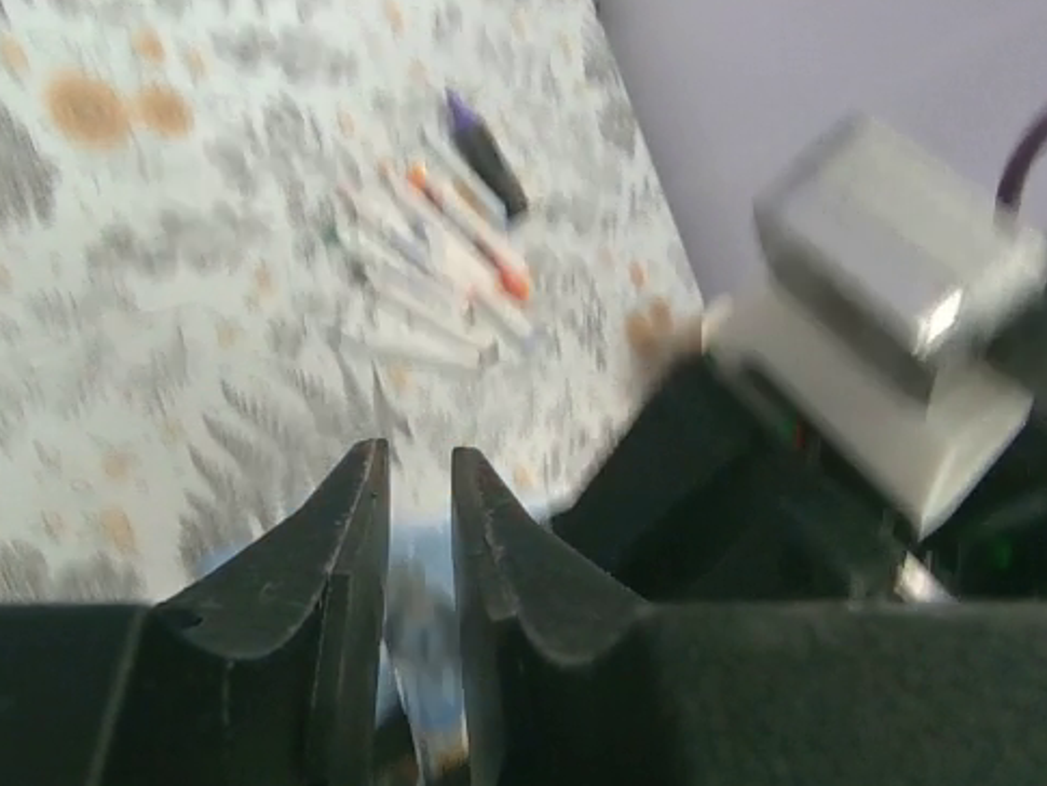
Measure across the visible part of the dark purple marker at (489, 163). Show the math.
Real size: about 9.3 cm
Edges: (447, 100), (522, 213)
Size in pixels = sqrt((522 - 447)^2 + (213 - 100)^2) = 136 px
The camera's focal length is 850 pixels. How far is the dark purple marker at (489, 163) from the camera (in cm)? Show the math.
Depth = focal length * real size / size in pixels = 850 * 9.3 / 136 = 58.1 cm
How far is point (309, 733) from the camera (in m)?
0.052
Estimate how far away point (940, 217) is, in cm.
11.9
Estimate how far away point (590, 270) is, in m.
0.633
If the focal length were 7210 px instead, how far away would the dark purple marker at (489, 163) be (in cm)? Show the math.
Depth = focal length * real size / size in pixels = 7210 * 9.3 / 136 = 493.0 cm
